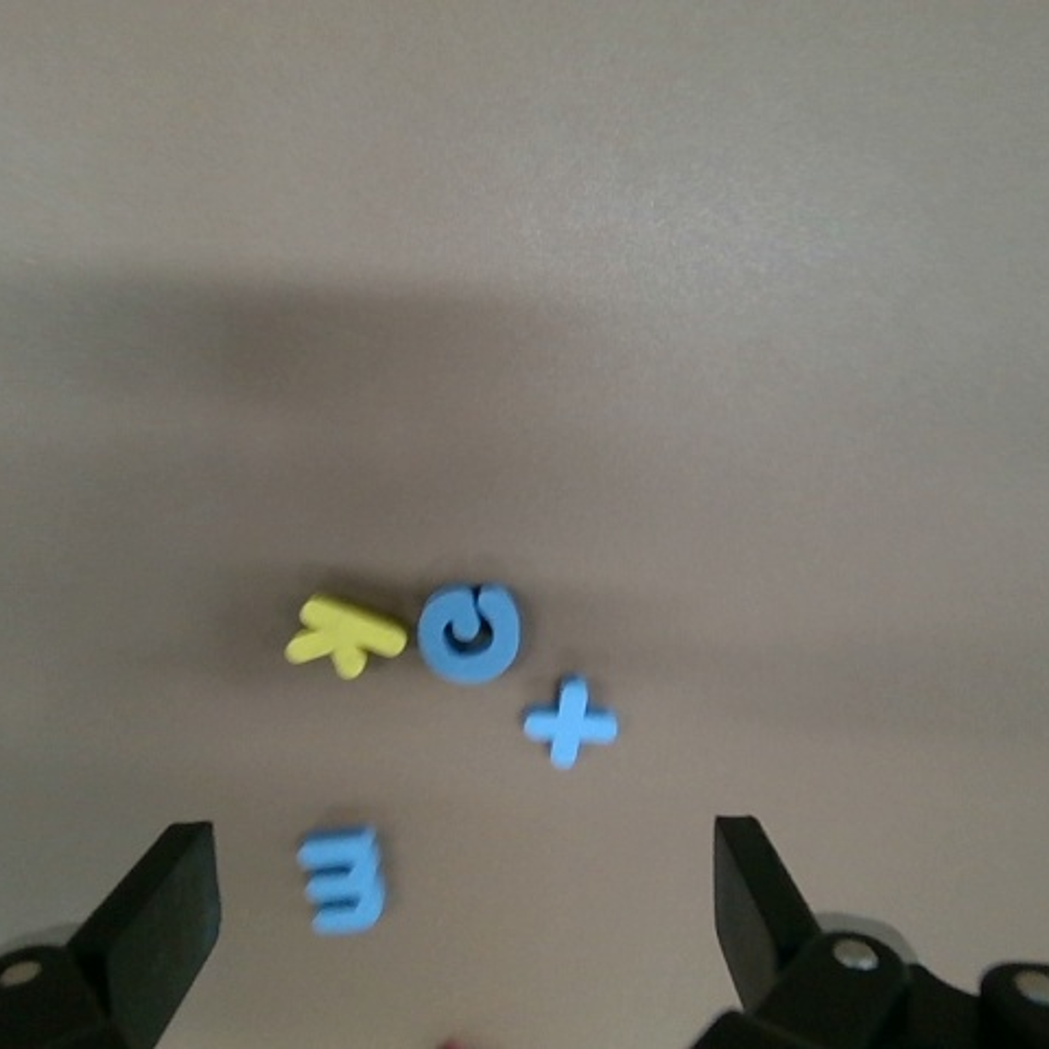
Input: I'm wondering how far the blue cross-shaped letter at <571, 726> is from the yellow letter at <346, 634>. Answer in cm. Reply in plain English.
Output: roughly 7.8 cm
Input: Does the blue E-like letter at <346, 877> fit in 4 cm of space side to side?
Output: yes
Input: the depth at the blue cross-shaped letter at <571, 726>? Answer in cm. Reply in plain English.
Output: I'd say 27.4 cm.
